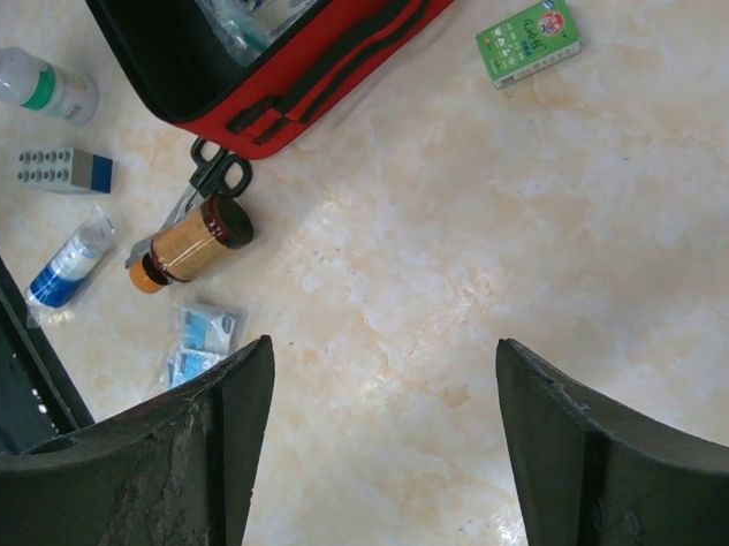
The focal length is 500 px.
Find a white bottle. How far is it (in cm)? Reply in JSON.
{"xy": [25, 81], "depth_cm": 40.1}
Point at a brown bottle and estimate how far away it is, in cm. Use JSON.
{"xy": [212, 230], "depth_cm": 35.8}
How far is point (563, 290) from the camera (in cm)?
31.5
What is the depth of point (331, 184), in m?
0.373
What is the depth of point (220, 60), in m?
0.408
